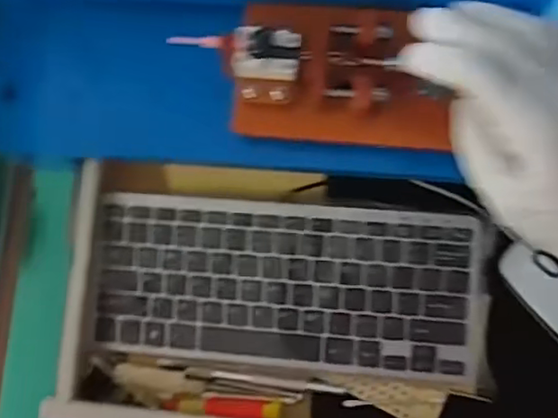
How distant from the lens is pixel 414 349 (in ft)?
1.434

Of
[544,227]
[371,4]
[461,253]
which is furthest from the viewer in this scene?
[461,253]

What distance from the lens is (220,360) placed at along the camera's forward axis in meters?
0.450

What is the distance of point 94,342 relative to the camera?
1.506 feet

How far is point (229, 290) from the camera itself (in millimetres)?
449

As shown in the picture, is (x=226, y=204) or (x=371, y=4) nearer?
(x=371, y=4)

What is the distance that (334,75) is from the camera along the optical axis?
0.370 meters

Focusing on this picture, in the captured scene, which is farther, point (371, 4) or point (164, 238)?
point (164, 238)

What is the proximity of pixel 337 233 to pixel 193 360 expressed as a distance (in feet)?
0.470

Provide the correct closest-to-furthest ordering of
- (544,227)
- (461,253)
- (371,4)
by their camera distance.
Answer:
(544,227)
(371,4)
(461,253)

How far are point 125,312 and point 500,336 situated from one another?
0.276 meters

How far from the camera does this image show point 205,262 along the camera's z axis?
452 millimetres

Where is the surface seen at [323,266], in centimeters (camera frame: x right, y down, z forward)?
(3.3, 4.2, 44.5)

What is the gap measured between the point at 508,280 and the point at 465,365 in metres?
0.067

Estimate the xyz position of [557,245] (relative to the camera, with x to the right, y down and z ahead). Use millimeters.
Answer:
(127, 17, 280)

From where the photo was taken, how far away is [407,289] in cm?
43.9

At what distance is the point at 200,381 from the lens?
45.0 centimetres

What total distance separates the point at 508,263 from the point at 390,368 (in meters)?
0.111

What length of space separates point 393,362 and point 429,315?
43mm

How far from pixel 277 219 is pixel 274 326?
0.257 feet

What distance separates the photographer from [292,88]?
1.233ft

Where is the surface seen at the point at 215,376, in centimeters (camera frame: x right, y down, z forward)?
(-4.7, 12.4, 45.0)

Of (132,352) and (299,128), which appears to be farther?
(132,352)
